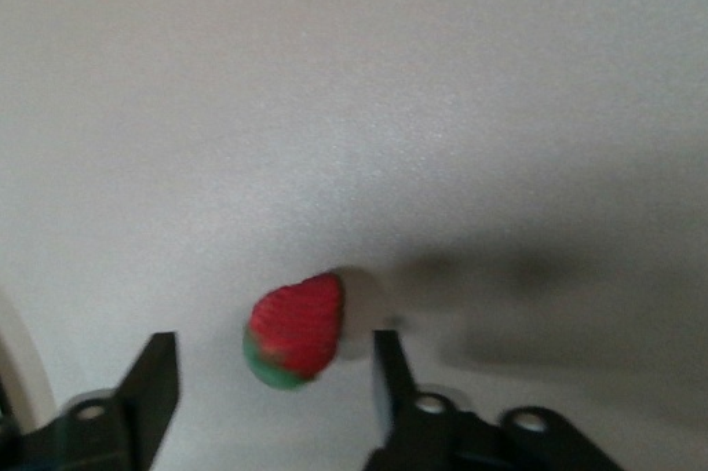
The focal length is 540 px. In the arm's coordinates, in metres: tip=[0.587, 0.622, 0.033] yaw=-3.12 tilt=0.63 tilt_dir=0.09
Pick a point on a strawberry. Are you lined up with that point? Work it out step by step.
Strawberry: pixel (294, 328)
Where the gripper would land, going straight down: (275, 358)
Error right in the picture ≈ 0.010 m
Error up in the picture ≈ 0.014 m
Picture right, in the arm's axes = (cos(yaw), sin(yaw)) = (cos(-3.12), sin(-3.12)) = (-1.000, -0.022)
Picture up, in the arm's axes = (-sin(yaw), cos(yaw)) = (0.022, -1.000)
Move = error right × picture right + error up × picture up = 0.010 × (-1.000, -0.022) + 0.014 × (0.022, -1.000) = (-0.010, -0.014) m
Target = tip + move = (0.587, 0.622) + (-0.010, -0.014) = (0.577, 0.608) m
Distance to move = √((-0.010)² + (-0.014)²) = 0.017 m
Lined up (within 0.02 m)? 0.017 < 0.02, so yes
